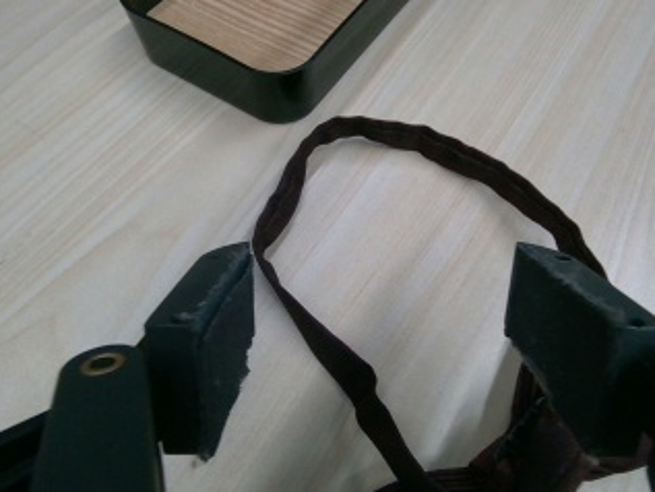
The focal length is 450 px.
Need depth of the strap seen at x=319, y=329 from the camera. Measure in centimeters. 15.5 cm
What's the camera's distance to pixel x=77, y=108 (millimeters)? 206 mm
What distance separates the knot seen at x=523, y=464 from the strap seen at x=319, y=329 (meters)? 0.073 m
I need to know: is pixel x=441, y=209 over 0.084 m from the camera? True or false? true
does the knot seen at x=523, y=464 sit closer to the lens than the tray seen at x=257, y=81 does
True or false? true
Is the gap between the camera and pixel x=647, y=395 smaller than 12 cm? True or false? true
